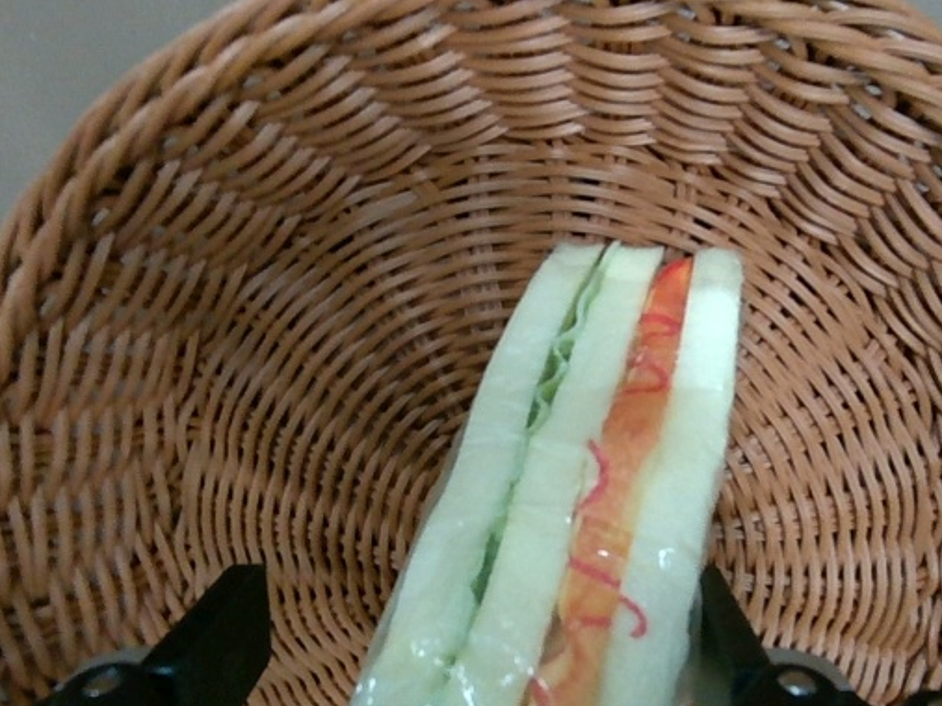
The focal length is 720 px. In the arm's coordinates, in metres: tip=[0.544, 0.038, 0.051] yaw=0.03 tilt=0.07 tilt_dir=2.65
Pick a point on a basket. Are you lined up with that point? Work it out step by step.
Basket: pixel (235, 314)
Where the gripper would land: (481, 578)
Offset right in the image ≈ -0.072 m
Offset up in the image ≈ 0.057 m
Image right, in the arm's axes = (cos(yaw), sin(yaw)) = (cos(0.03), sin(0.03)) = (1.000, 0.030)
Image up, in the arm's axes = (-sin(yaw), cos(yaw)) = (-0.030, 1.000)
Move = offset right × image right + offset up × image up = -0.072 × (1.000, 0.030) + 0.057 × (-0.030, 1.000) = (-0.074, 0.055) m
Goal = tip + move = (0.544, 0.038) + (-0.074, 0.055) = (0.470, 0.093) m
Distance to move = √((-0.074)² + 0.055²) = 0.092 m
Lined up (within 0.02 m)? 0.092 ≥ 0.02, so no
